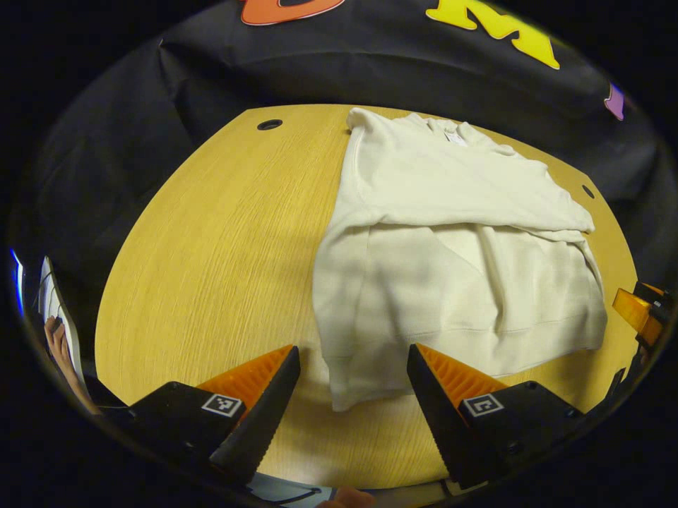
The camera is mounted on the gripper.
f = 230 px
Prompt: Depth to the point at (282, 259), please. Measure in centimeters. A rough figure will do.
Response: 21 cm

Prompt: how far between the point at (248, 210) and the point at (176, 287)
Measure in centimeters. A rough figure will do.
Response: 13 cm

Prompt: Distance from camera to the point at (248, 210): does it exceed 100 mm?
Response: yes

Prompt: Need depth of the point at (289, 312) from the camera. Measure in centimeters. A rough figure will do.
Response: 18 cm

